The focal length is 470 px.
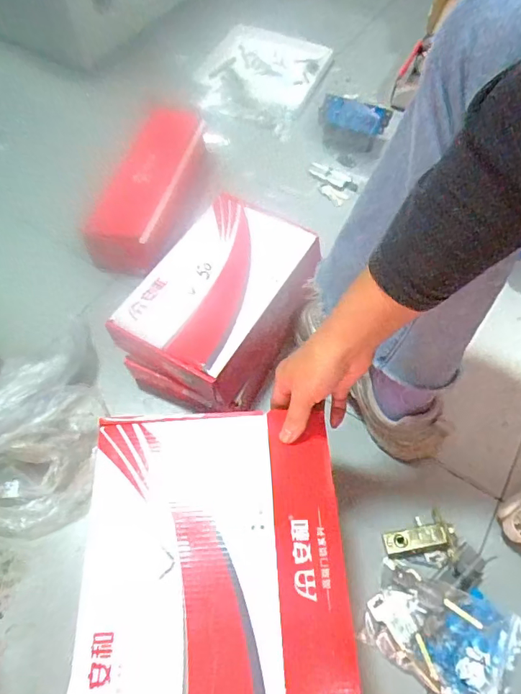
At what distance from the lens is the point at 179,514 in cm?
38.9

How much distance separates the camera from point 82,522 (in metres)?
0.549

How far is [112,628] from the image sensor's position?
35.2 centimetres

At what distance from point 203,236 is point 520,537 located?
0.505 metres

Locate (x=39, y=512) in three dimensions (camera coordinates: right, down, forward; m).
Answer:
(-0.245, 0.183, 0.526)

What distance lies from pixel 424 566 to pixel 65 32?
102.5 cm

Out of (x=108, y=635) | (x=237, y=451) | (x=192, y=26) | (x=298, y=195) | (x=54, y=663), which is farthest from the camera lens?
(x=192, y=26)

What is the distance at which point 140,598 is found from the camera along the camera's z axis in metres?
0.360

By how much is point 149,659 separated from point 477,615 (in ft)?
1.099

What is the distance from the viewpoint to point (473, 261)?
302 millimetres

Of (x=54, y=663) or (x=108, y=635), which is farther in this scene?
(x=54, y=663)

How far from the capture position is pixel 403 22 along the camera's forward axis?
43.80 inches

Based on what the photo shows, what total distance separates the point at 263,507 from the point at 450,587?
0.835 feet

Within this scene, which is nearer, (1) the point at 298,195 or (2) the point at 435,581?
(2) the point at 435,581

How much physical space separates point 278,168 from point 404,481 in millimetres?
537

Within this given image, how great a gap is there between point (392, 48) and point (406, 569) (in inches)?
44.18

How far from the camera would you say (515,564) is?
53.5 cm

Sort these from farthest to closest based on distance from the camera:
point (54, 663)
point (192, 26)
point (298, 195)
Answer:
1. point (192, 26)
2. point (298, 195)
3. point (54, 663)

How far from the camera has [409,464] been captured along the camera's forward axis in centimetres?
59.5

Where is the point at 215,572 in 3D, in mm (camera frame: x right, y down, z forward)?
(-35, 177, 373)

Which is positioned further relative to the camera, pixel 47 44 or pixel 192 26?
pixel 192 26

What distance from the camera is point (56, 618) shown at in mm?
518

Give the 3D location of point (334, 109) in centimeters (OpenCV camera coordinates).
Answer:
(12.7, -40.4, 80.6)
